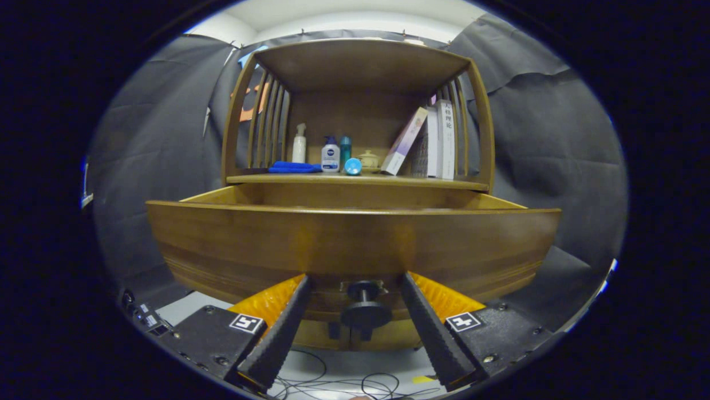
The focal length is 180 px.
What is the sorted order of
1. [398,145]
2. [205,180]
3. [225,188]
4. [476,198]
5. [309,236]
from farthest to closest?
[205,180]
[398,145]
[476,198]
[225,188]
[309,236]

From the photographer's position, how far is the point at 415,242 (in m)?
0.13

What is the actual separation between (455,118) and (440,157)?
0.15m

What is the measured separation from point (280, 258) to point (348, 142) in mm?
540

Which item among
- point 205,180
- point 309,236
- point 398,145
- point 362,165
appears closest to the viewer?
point 309,236

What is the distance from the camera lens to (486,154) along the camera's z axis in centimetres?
29.9

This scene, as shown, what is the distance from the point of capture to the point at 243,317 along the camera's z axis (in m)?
0.06

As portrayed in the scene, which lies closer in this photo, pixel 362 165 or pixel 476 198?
pixel 476 198

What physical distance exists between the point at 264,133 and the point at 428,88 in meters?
0.57

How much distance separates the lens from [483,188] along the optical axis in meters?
0.30

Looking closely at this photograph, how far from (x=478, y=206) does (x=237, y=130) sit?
51.4cm

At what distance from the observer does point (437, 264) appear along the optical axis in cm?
14.1

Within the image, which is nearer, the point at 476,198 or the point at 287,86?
the point at 476,198

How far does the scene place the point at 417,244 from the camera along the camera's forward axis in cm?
13.5

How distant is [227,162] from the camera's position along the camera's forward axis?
292 mm

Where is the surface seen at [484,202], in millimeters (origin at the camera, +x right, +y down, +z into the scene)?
(237, 3, 278)

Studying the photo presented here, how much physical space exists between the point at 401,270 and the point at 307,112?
2.212 feet

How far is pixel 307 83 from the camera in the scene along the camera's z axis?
504mm

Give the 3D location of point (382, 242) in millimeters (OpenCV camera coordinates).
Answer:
(21, 36, 133)

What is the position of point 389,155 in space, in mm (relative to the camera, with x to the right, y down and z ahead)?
(103, -153, 533)

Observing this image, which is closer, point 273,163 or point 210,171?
point 273,163

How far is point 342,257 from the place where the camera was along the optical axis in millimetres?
136

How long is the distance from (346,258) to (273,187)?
312 mm
